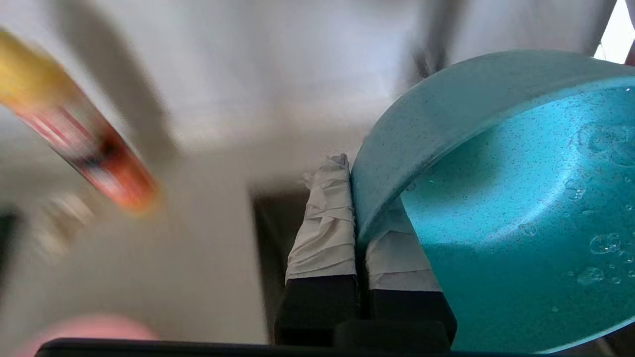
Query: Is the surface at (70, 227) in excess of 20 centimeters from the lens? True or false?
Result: true
